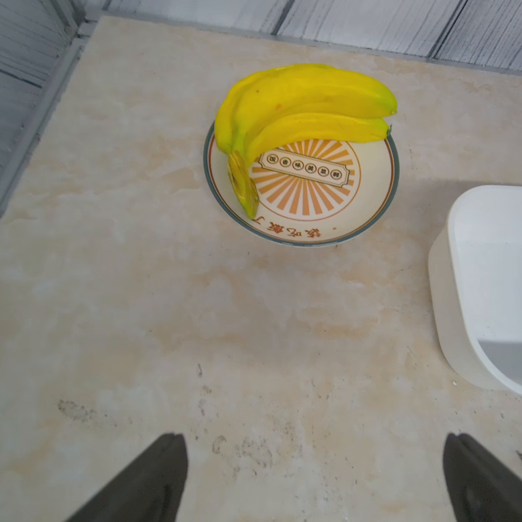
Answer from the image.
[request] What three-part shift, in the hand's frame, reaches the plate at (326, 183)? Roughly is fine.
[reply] 3 centimeters to the right; 2 centimeters up; 25 centimeters forward
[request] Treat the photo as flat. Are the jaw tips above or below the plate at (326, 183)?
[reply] below
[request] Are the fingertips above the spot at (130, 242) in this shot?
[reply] no
